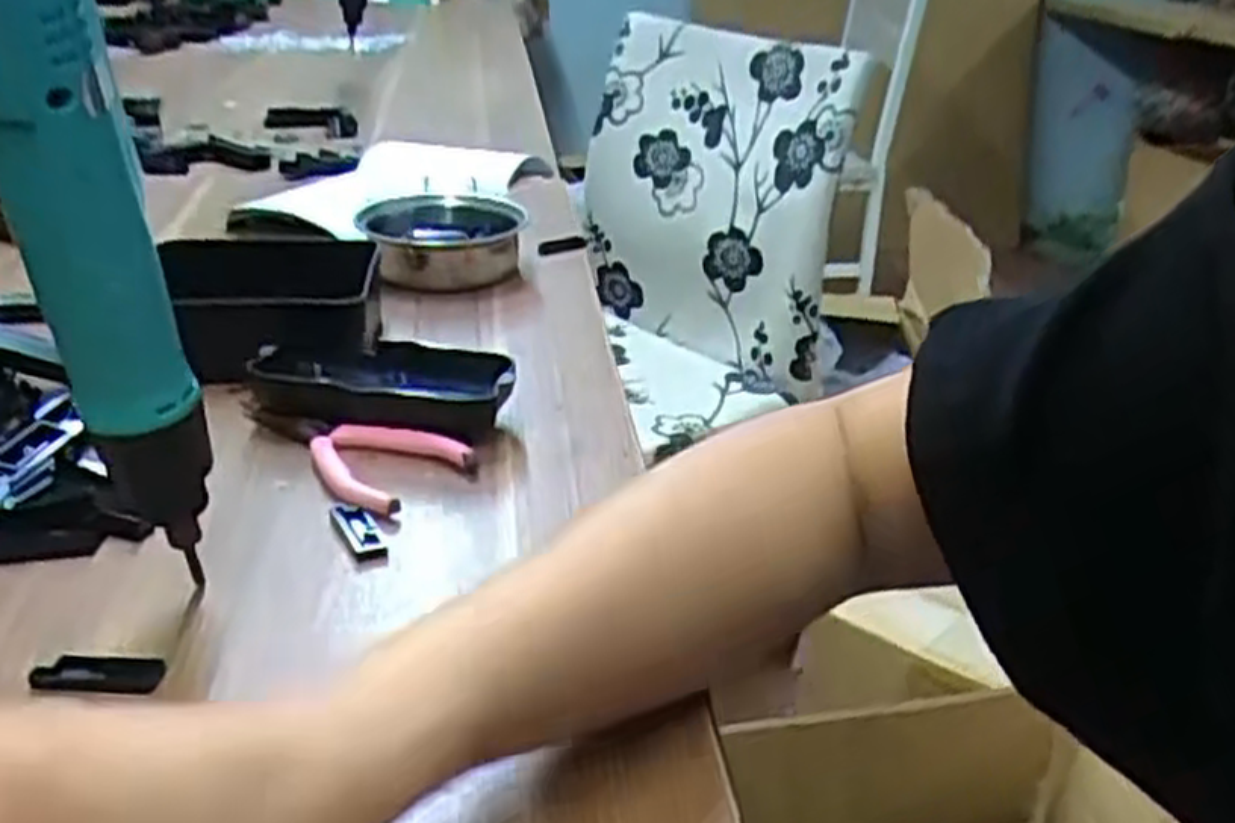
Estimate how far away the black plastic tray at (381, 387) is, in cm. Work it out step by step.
Opposite edges: (246, 367), (513, 392)
True span parallel to the image plane ~ 11.9 cm
Apparent span = sqrt((513 - 246)**2 + (392 - 367)**2) = 268 px
Focal length ~ 1140 px
Distance = focal length * true span / apparent span = 1140 * 11.9 / 268 = 50.6 cm
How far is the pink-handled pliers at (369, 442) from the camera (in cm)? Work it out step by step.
Opposite edges: (254, 419), (470, 446)
True span parallel to the image plane ~ 9.2 cm
Apparent span = sqrt((470 - 254)**2 + (446 - 419)**2) = 218 px
Distance = focal length * true span / apparent span = 1140 * 9.2 / 218 = 48.1 cm
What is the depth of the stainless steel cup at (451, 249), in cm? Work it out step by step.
Opposite edges: (354, 220), (527, 219)
True span parallel to the image plane ~ 10.3 cm
Apparent span = sqrt((527 - 354)**2 + (220 - 219)**2) = 173 px
Distance = focal length * true span / apparent span = 1140 * 10.3 / 173 = 67.9 cm
